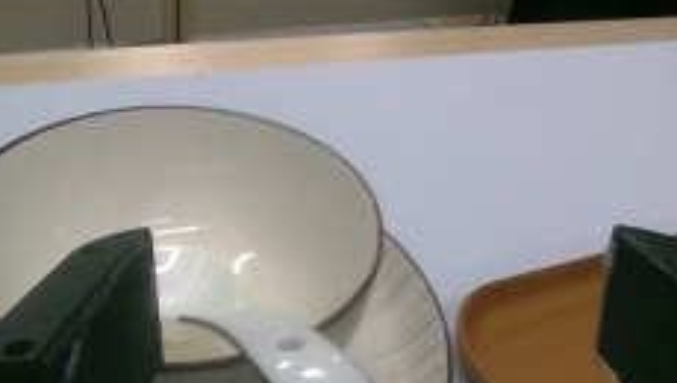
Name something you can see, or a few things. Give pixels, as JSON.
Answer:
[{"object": "white spoon", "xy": [284, 366]}]

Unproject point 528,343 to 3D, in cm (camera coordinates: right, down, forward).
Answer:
(7.3, 5.9, 24.6)

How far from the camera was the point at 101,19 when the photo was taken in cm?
138.6

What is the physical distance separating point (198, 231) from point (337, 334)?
0.09m

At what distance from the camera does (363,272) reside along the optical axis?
171 mm

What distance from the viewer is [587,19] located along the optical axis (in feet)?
5.11

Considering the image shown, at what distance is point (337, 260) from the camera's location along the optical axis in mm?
192

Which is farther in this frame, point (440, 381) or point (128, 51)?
point (128, 51)

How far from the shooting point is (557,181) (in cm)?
35.8

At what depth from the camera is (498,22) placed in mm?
1989

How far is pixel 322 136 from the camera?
366mm

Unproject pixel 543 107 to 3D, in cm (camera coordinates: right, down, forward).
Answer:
(13.7, -5.6, 43.7)

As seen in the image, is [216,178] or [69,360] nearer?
[69,360]

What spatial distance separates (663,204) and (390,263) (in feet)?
0.64

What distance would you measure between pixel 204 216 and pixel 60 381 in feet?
0.52

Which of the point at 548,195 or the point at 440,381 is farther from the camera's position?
the point at 548,195

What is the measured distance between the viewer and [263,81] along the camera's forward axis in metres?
0.41

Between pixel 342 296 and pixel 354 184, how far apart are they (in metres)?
0.04
